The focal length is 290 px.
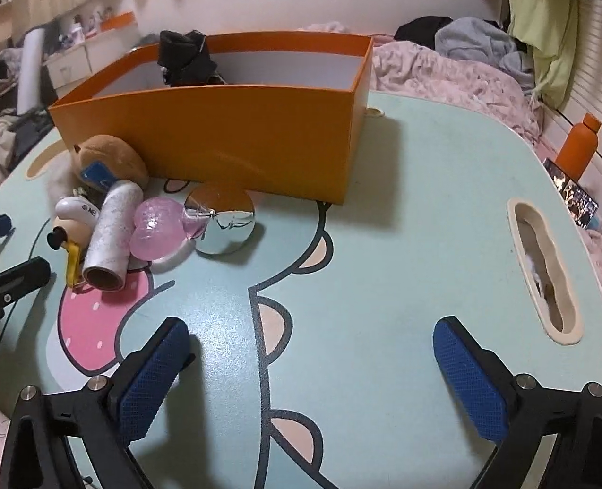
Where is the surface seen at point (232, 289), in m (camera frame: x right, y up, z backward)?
(-0.031, -0.021, -0.130)

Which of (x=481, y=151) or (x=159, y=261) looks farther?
(x=481, y=151)

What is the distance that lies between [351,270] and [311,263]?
19mm

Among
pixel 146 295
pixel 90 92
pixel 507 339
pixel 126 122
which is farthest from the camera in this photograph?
pixel 90 92

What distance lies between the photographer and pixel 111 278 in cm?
12.3

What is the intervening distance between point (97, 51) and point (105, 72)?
1.359m

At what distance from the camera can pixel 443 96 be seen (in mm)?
606

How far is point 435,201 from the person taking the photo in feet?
0.540

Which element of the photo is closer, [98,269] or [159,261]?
[98,269]

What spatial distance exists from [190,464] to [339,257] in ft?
0.375

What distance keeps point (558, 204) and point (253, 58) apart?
287 millimetres

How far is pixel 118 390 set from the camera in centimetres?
6.3

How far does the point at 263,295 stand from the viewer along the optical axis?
0.420 feet

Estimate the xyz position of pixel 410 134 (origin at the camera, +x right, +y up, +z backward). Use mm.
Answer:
(90, 90, -216)

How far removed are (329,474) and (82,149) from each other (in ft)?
0.663

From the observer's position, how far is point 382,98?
0.261 meters

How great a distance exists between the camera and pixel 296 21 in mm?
1070

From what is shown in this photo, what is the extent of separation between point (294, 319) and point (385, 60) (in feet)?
2.890

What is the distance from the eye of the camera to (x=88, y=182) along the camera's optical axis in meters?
0.142

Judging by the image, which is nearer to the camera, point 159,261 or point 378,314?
point 378,314

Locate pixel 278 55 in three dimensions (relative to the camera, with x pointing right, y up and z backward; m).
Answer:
(-0.021, 0.161, -0.210)

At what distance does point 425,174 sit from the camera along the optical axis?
0.597 feet

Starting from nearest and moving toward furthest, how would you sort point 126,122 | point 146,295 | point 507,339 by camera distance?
1. point 507,339
2. point 146,295
3. point 126,122
